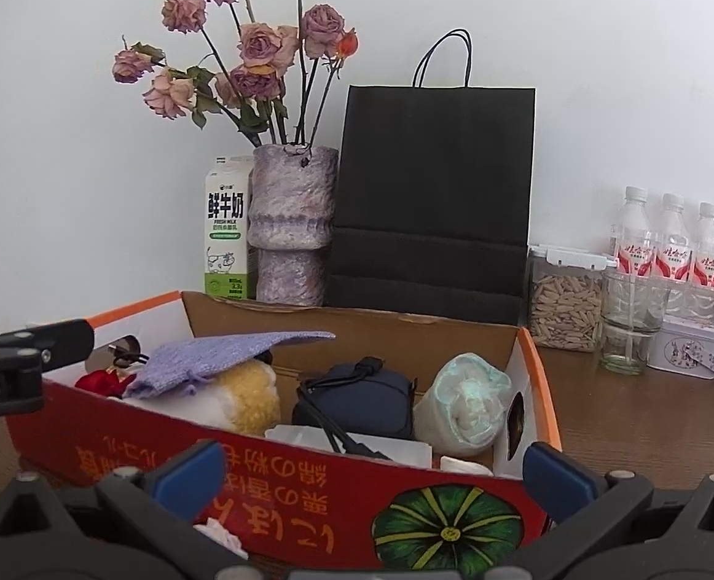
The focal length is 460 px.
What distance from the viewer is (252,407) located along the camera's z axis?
0.860 feet

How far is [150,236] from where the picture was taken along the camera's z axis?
0.853 meters

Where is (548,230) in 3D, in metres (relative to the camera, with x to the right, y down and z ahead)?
(0.276, -0.091, 0.621)

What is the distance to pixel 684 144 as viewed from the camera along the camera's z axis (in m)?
0.528

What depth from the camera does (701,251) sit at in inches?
20.07

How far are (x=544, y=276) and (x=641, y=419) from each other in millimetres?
233

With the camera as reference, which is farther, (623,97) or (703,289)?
(623,97)

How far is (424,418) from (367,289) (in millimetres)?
335

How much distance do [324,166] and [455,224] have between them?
0.659 feet

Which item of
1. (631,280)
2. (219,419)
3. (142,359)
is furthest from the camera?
(631,280)

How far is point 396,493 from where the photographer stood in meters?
0.156

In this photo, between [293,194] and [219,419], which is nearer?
[219,419]

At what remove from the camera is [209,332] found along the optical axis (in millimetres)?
435

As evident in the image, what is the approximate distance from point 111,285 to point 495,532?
0.975m

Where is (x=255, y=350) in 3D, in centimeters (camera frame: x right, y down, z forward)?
(-6.1, 3.6, 26.9)

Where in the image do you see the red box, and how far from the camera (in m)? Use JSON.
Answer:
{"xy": [313, 492], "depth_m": 0.166}

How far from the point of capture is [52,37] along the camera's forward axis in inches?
35.25

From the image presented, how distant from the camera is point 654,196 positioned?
547 millimetres
